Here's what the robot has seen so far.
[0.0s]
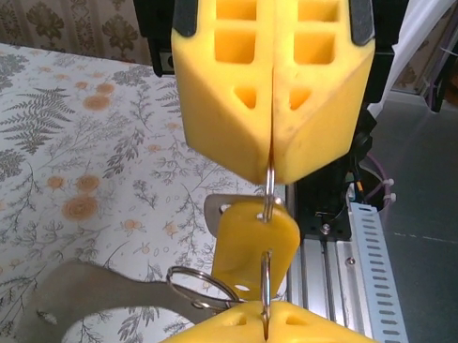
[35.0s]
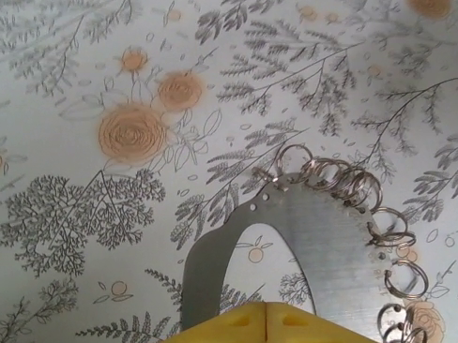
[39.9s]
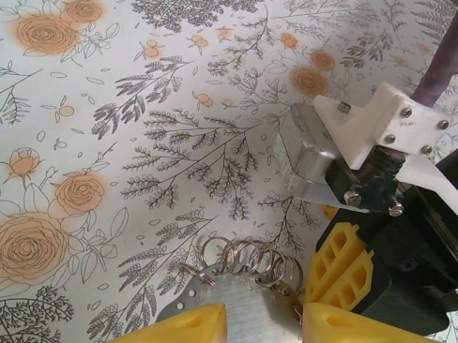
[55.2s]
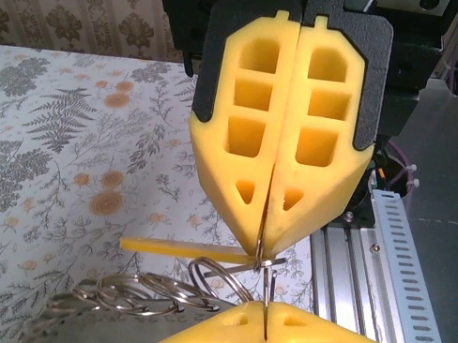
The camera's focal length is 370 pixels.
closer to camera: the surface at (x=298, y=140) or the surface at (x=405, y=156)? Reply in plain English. It's the surface at (x=298, y=140).
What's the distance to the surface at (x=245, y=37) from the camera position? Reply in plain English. Roughly 0.103 meters from the viewpoint.
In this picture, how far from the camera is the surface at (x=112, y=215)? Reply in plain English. Its depth is about 0.454 meters.
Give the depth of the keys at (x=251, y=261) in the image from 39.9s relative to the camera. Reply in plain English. Its depth is about 0.232 meters.
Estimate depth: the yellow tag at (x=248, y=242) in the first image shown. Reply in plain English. Its depth is about 0.101 meters.
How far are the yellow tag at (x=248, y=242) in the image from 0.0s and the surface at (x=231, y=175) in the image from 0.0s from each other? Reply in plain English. Close to 0.420 meters.
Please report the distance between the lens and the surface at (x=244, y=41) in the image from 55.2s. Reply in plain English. Approximately 0.103 meters.
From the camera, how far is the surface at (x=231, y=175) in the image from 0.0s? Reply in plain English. It's roughly 0.521 meters from the lens.
